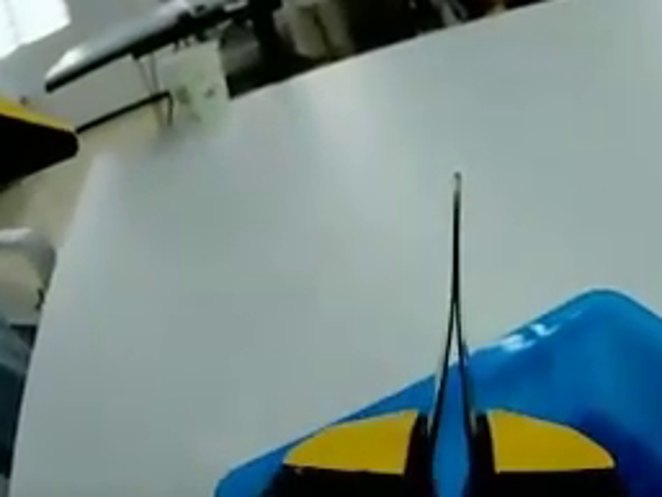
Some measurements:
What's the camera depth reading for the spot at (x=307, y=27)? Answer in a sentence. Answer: Along the camera's viewing axis, the spot at (x=307, y=27) is 2576 millimeters out.
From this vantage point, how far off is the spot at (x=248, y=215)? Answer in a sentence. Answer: The z-distance from the camera to the spot at (x=248, y=215) is 368 millimeters.
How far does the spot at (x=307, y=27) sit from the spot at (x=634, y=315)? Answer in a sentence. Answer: The estimated distance from the spot at (x=307, y=27) to the spot at (x=634, y=315) is 2700 millimeters.
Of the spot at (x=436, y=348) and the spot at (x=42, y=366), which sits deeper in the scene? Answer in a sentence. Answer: Between the spot at (x=436, y=348) and the spot at (x=42, y=366), the object deeper in the scene is the spot at (x=42, y=366).
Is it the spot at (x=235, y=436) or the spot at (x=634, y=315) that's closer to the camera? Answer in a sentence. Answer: From the camera's viewpoint, the closer of the spot at (x=235, y=436) and the spot at (x=634, y=315) is the spot at (x=634, y=315).
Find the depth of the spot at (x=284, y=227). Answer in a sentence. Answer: The range from the camera to the spot at (x=284, y=227) is 340 millimeters.
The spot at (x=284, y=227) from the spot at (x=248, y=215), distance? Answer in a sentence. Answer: The segment joining the spot at (x=284, y=227) and the spot at (x=248, y=215) has a length of 40 millimeters.
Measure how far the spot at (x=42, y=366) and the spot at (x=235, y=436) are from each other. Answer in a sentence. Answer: The distance of the spot at (x=42, y=366) from the spot at (x=235, y=436) is about 148 millimeters.
